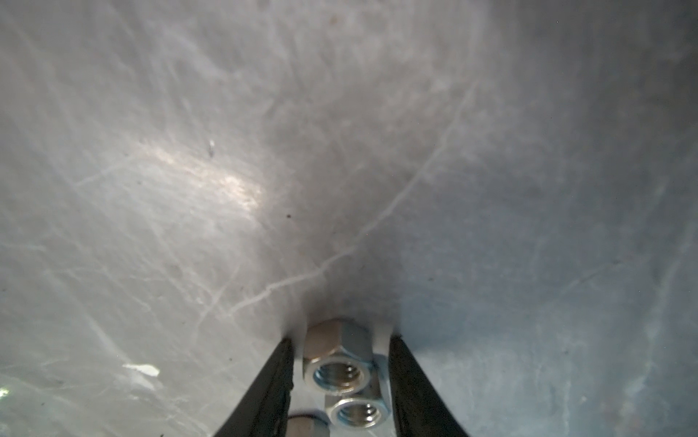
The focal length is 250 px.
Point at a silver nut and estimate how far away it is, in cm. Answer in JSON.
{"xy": [338, 349], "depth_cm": 8.0}
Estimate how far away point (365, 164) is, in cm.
6.3
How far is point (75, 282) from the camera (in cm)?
7.9
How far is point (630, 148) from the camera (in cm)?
6.3
